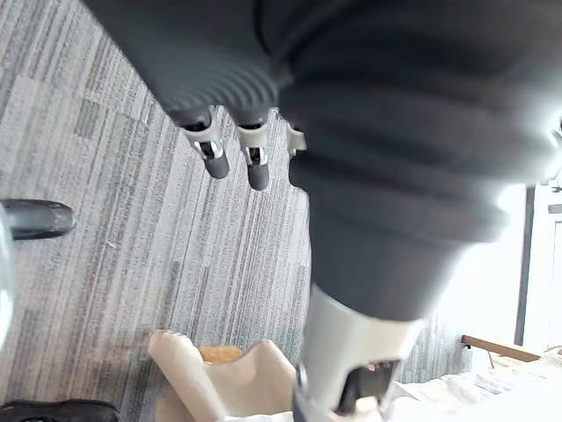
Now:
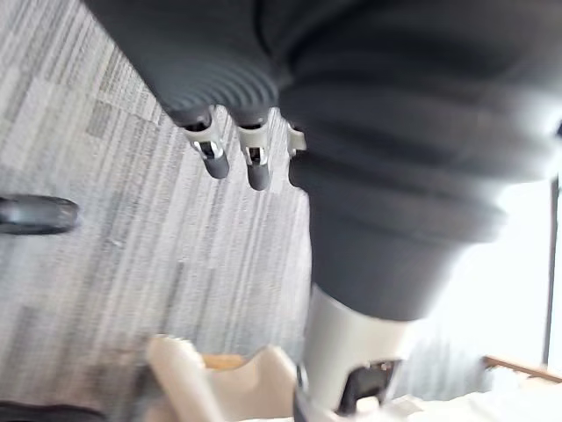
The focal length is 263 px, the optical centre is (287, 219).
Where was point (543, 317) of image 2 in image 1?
[518, 298]
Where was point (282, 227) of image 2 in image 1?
[274, 222]
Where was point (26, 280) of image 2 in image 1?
[24, 284]
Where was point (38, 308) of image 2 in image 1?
[40, 310]
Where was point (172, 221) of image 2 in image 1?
[166, 220]
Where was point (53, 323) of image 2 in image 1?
[53, 323]
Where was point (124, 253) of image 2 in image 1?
[120, 254]
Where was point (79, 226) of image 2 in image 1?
[73, 229]
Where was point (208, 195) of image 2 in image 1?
[200, 195]
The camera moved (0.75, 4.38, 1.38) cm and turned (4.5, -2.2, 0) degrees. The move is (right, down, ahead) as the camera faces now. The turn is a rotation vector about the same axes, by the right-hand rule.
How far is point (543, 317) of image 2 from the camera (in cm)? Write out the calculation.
Match in image 1: (518, 298)
Lens distortion: small
With the camera's turn undone = (518, 298) rotated by (-4.5, 2.2, 0) degrees = (543, 324)
Parallax in y = 324 − 317 = 7 px, too small to triangulate
Depth ≈ 151.0 cm
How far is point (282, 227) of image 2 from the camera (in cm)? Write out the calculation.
Match in image 1: (274, 222)
Lens distortion: small
With the camera's turn undone = (274, 222) rotated by (-4.5, 2.2, 0) degrees = (284, 243)
Parallax in y = 243 − 227 = 16 px
Pixels from centre = 243 − 219 = 24 px
Depth = (focal length × move down − pixels from centre × move ahead) ÷ parallax = (263 × 4.38 − 24 × 1.38) ÷ 16 = (1151.94 − 33.12) ÷ 16 = 1118.82 ÷ 16 = 69.9 cm
